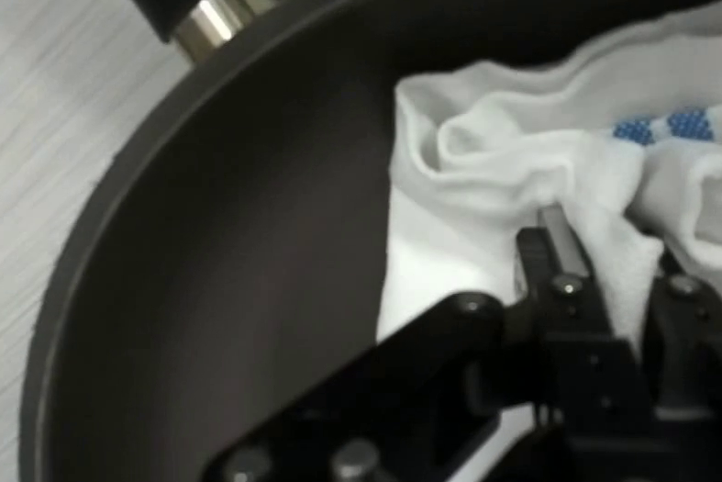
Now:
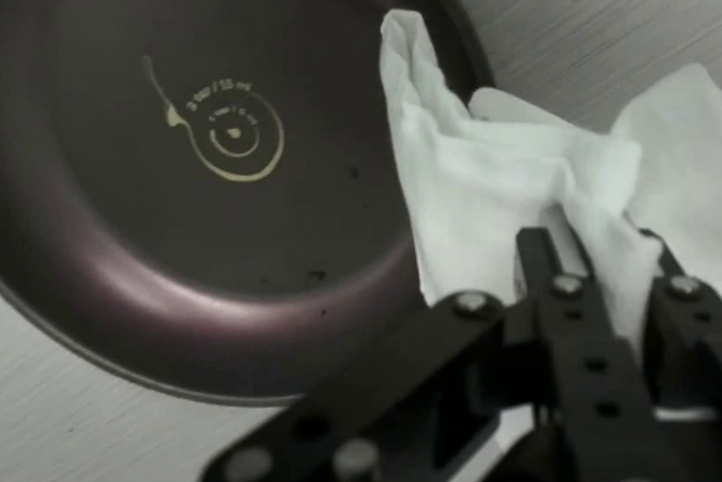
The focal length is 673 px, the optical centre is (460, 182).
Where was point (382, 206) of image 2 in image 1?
out of view
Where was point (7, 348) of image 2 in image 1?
out of view
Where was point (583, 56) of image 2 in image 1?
out of view
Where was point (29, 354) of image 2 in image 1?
out of view
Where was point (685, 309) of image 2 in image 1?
on the gripper
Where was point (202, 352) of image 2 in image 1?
out of view
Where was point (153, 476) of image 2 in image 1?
out of view
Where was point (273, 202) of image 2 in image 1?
out of view
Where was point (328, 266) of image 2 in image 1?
out of view
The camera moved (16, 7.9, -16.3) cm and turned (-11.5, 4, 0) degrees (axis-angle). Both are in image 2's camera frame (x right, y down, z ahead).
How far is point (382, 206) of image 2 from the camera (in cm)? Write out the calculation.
Same point in image 1: out of view, so can't triangulate
Estimated depth ~ 40.2 cm
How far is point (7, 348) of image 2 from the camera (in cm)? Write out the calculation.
Same point in image 1: out of view, so can't triangulate
Estimated depth ~ 48.8 cm
